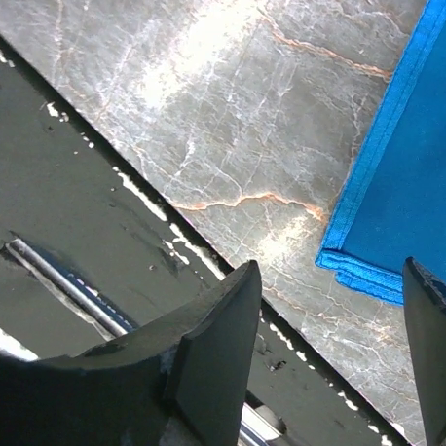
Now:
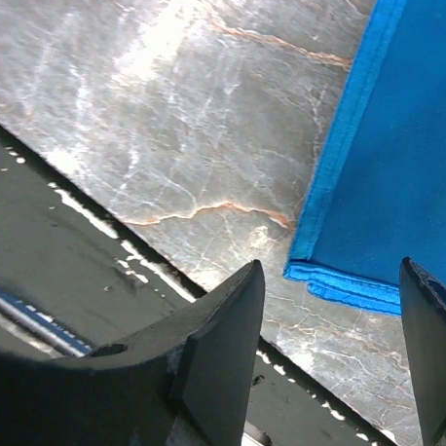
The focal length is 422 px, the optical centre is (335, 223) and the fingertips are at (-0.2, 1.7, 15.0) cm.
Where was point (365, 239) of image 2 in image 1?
[391, 234]
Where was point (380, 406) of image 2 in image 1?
[392, 399]
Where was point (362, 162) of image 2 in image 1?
[395, 163]
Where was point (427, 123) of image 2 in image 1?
out of view
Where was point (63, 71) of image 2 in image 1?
[139, 69]
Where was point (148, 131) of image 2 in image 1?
[206, 125]
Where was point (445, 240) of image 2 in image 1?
out of view
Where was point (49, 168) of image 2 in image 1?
[115, 154]
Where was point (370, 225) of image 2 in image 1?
[397, 221]
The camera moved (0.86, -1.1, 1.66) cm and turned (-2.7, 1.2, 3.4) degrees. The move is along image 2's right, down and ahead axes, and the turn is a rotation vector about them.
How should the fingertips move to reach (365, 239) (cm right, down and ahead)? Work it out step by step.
Match in image 1: (391, 234)
Lens distortion: small
Without the rotation = (391, 234) rotated by (2.7, -1.2, -3.4) degrees = (382, 211)
Parallax in y = 211 - 239 = -28 px
Pixels from centre = 211 - 223 = -12 px
Depth = (focal length * move down - pixels from centre * move ahead) / parallax = (422 * (-1.1) - (-12) * 1.66) / (-28) = (-464.2 - (-19.92)) / (-28) = -444.28 / (-28) = 15.9 cm
Right of the camera = (x - centre x) * depth / focal length = (365 - 335) * 15.9 / 422 = 1.1 cm
Down from the camera = (y - centre y) * depth / focal length = (239 - 223) * 15.9 / 422 = 0.6 cm
Offset = (right, down, depth) - fingertips = (1.1, 0.6, 15.9) - (-0.2, 1.7, 15.0) = (1.3, -1.1, 0.9) cm
Between the fingers? maybe
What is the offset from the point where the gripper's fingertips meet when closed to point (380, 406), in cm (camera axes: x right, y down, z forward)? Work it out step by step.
Match in image 1: (392, 399)
Lens distortion: small
Without the rotation = (392, 399) rotated by (2.7, -1.2, -3.4) degrees = (392, 372)
Parallax in y = 372 - 406 = -34 px
Pixels from centre = 372 - 223 = 149 px
Depth = (focal length * move down - pixels from centre * move ahead) / parallax = (422 * (-1.1) - 149 * 1.66) / (-34) = (-464.2 - 247.34) / (-34) = -711.54 / (-34) = 20.9 cm
Right of the camera = (x - centre x) * depth / focal length = (380 - 335) * 20.9 / 422 = 2.2 cm
Down from the camera = (y - centre y) * depth / focal length = (406 - 223) * 20.9 / 422 = 9.1 cm
Offset = (right, down, depth) - fingertips = (2.2, 9.1, 20.9) - (-0.2, 1.7, 15.0) = (2.4, 7.4, 5.9) cm
Between the fingers? no
